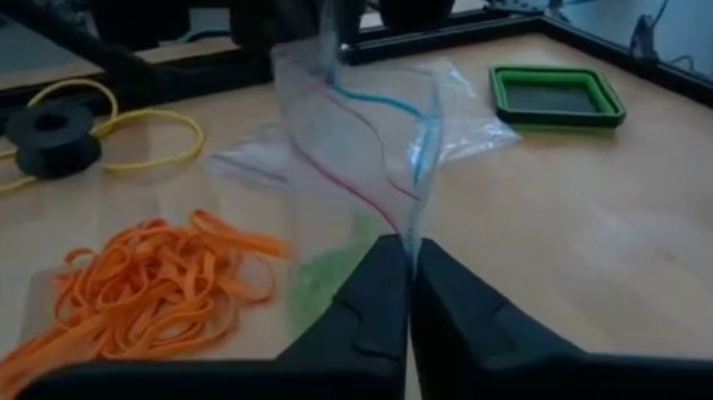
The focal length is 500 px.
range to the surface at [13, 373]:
10.3 inches
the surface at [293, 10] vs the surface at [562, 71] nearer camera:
the surface at [293, 10]
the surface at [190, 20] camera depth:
10.3 inches
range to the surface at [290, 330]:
11.4 inches
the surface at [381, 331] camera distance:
2.6 inches
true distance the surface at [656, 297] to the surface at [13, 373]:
14.2 inches
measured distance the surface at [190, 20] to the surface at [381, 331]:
9.6 inches
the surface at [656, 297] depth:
11.8 inches
